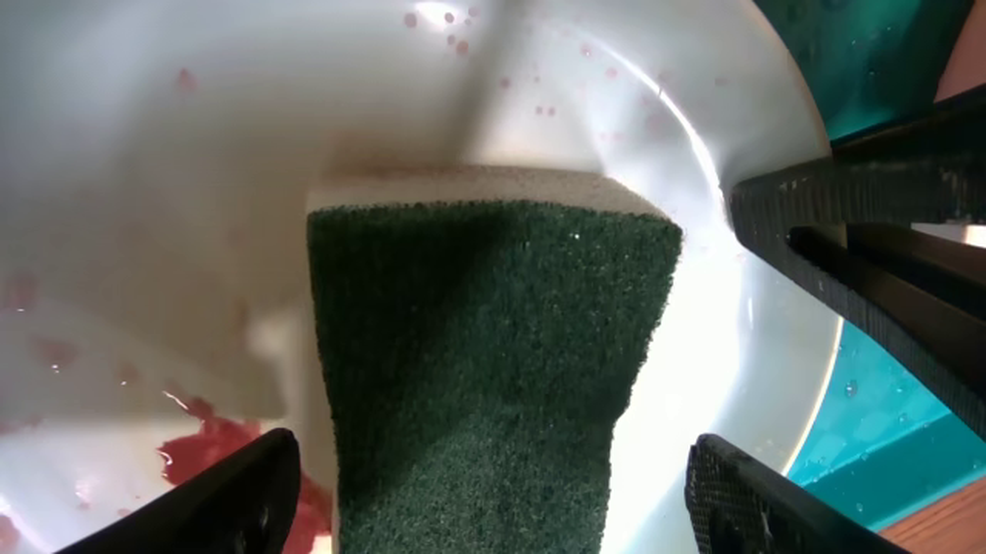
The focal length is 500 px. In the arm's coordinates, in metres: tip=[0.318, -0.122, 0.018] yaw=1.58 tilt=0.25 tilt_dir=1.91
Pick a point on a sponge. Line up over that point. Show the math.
Sponge: pixel (493, 370)
Where the gripper would land: (489, 455)
Error right in the picture ≈ -0.002 m
Error up in the picture ≈ 0.024 m
Picture right, in the arm's axes = (cos(yaw), sin(yaw)) = (cos(1.58), sin(1.58)) = (-0.009, 1.000)
Picture up, in the arm's axes = (-sin(yaw), cos(yaw)) = (-1.000, -0.009)
Move = error right × picture right + error up × picture up = -0.002 × (-0.009, 1.000) + 0.024 × (-1.000, -0.009) = (-0.024, -0.002) m
New position = tip + move = (0.318, -0.122) + (-0.024, -0.002) = (0.294, -0.124) m
Distance to move = √((-0.024)² + (-0.002)²) = 0.024 m
Lined up before the move (within 0.02 m)? 0.024 ≥ 0.02, so no
